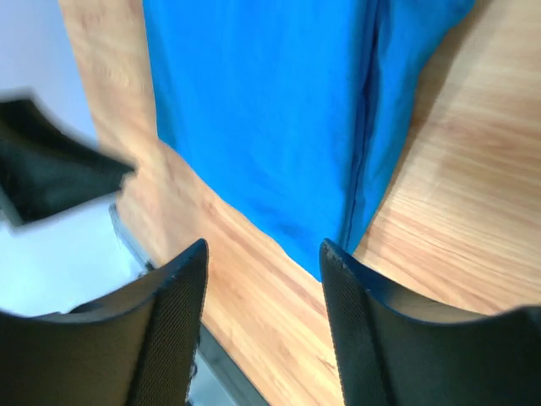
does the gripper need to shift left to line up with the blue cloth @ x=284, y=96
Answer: no
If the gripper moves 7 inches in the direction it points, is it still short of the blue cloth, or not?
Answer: no
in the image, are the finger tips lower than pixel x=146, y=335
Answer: no
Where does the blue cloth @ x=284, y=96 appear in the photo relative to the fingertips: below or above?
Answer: above
